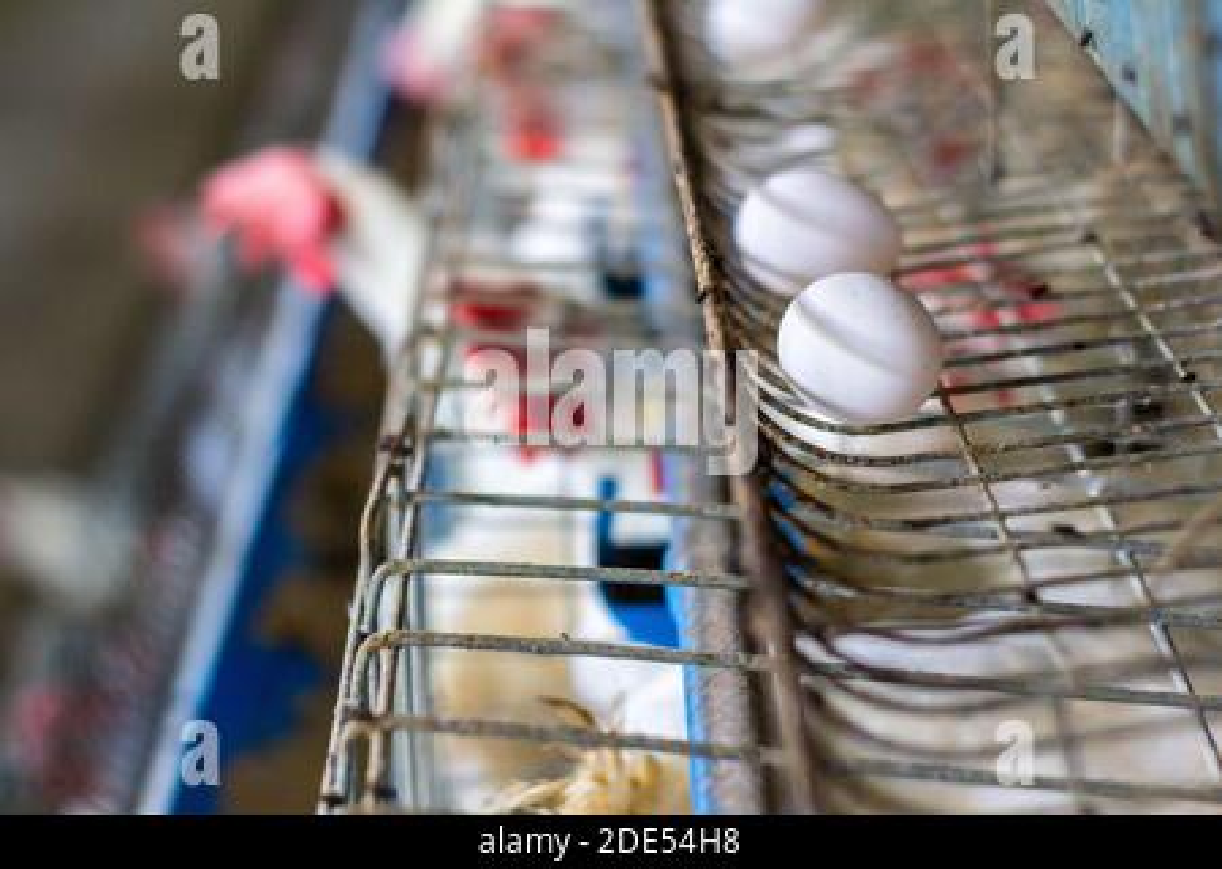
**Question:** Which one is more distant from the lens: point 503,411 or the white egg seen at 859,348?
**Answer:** Point 503,411

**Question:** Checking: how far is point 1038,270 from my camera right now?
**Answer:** 33.5 inches

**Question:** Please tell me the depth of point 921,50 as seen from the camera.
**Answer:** 40.7 inches

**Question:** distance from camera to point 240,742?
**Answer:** 40.3 inches

